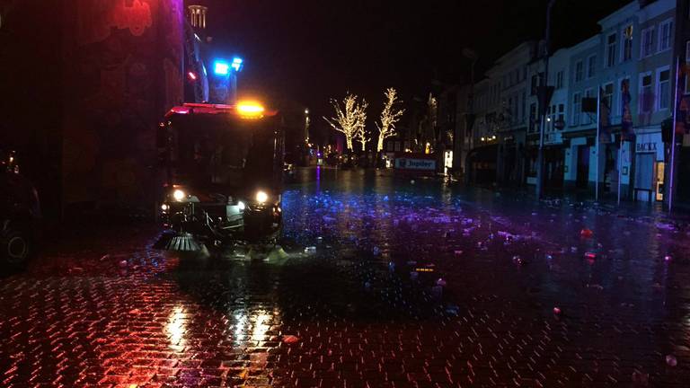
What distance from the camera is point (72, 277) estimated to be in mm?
8594

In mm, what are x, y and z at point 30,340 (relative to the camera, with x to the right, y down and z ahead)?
(-3032, 1418, 5609)

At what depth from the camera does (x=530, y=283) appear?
872 cm

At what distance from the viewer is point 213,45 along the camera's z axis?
35.0m

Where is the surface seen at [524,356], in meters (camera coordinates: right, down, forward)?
(1.65, 1.50, 5.36)

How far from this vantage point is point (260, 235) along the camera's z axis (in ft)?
35.3

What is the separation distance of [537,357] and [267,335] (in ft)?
8.56

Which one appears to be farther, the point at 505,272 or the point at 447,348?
the point at 505,272

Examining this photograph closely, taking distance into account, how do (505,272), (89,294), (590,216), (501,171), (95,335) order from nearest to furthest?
(95,335) < (89,294) < (505,272) < (590,216) < (501,171)

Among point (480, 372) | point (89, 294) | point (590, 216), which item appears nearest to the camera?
point (480, 372)

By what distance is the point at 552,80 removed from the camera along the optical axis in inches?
1802

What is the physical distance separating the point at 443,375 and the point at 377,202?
1927cm

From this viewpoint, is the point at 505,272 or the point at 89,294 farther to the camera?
the point at 505,272

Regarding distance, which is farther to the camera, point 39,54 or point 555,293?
point 39,54

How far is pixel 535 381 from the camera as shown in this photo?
4.73m

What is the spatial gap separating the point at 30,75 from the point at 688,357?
49.8 ft

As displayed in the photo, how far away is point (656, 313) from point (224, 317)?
5184 millimetres

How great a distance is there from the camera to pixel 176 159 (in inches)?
420

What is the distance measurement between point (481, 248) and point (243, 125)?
5.50 m

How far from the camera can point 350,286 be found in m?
8.27

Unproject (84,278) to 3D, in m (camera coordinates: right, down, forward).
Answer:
(-3.79, 1.24, 8.47)

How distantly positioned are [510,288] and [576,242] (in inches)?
235

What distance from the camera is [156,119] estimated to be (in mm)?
15617
